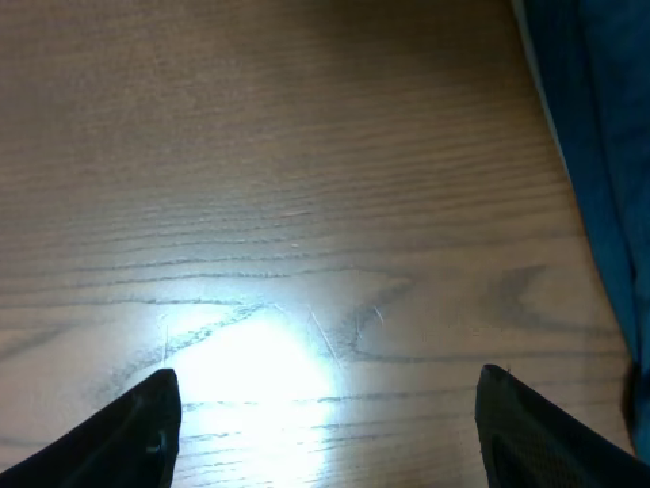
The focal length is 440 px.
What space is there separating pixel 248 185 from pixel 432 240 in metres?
0.105

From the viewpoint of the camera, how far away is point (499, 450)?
0.084 m

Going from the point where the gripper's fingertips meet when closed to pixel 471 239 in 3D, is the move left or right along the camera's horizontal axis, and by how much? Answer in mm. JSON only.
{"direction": "right", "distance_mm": 83}

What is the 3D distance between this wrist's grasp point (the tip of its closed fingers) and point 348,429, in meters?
0.190

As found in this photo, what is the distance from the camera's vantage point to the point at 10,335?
0.784ft

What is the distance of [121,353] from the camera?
0.246 meters

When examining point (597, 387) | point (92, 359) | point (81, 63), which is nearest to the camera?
point (81, 63)

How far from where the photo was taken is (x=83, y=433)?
0.215 feet

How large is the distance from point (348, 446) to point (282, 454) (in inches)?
1.61

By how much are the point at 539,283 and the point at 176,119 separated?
220mm

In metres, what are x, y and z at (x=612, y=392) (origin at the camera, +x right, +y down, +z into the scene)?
(0.182, 0.093, 0.275)

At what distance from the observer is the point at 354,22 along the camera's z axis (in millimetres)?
217

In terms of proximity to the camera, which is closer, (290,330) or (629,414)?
(290,330)

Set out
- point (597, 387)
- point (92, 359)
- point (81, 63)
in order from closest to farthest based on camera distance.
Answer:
1. point (81, 63)
2. point (92, 359)
3. point (597, 387)

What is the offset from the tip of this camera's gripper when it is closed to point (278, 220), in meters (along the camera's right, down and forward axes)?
(-0.025, -0.047, 0.141)

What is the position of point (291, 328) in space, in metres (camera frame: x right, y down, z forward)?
(-0.019, 0.048, 0.250)

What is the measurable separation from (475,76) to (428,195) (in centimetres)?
6.6

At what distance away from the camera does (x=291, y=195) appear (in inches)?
9.21

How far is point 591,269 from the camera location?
0.255 meters

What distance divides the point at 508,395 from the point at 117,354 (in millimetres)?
227

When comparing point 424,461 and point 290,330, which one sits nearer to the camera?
point 290,330

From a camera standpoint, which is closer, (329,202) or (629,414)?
(329,202)

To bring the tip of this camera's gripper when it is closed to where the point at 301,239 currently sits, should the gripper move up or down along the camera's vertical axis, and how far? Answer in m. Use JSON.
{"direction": "up", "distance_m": 0.037}

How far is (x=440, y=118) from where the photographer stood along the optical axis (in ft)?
0.756

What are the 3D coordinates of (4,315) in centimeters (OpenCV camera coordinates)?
(-17.4, 3.9, 23.6)

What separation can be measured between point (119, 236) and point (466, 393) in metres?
0.220

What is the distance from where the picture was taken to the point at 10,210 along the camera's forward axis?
225mm
